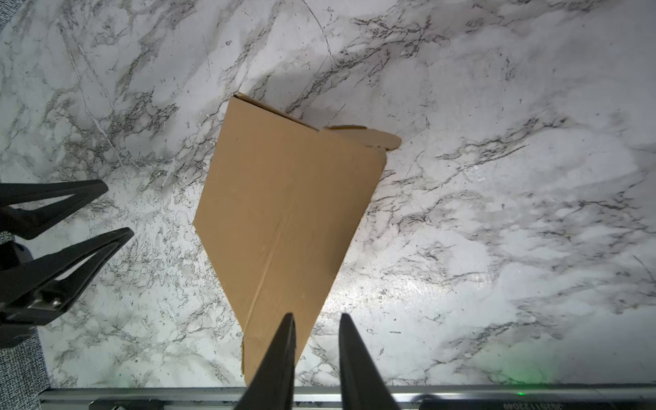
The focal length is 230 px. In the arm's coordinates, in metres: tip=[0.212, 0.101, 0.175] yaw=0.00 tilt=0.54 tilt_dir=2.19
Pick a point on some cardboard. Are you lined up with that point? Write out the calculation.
Cardboard: at (283, 235)
Spot straight below the gripper: (371, 243)
Gap right in the image ≈ -0.046 m
Gap up in the image ≈ 0.025 m
Image right, in the arm's axes = (cos(yaw), sin(yaw)) = (cos(0.00), sin(0.00)) = (1.000, 0.000)
Image up, in the arm's axes = (-sin(yaw), cos(yaw)) = (0.000, 1.000)
Move = gap right * image right + gap up * image up = -0.046 * (1.000, 0.000) + 0.025 * (0.000, 1.000) = (-0.046, 0.025) m
New position = tip + move = (0.212, 0.101) + (-0.046, 0.025) = (0.166, 0.126) m
Length of the move = sqrt((-0.046)^2 + 0.025^2) = 0.052 m
Lined up (within 0.02 m)? 0.052 >= 0.02, so no
